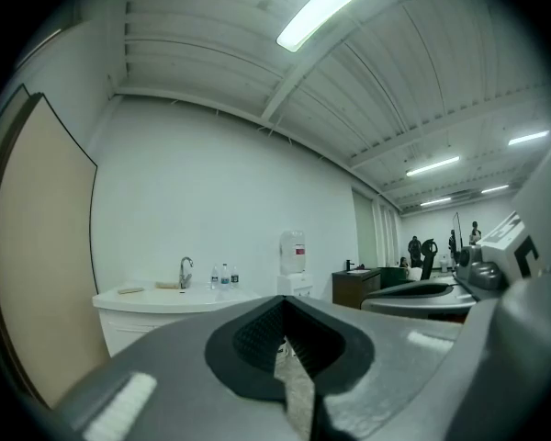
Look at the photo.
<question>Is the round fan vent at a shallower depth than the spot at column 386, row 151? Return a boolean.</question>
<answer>I can't see the round fan vent here.</answer>
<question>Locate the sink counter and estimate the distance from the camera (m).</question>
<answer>column 163, row 302, 0.61 metres</answer>
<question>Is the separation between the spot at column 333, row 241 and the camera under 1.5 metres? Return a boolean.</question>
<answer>false</answer>
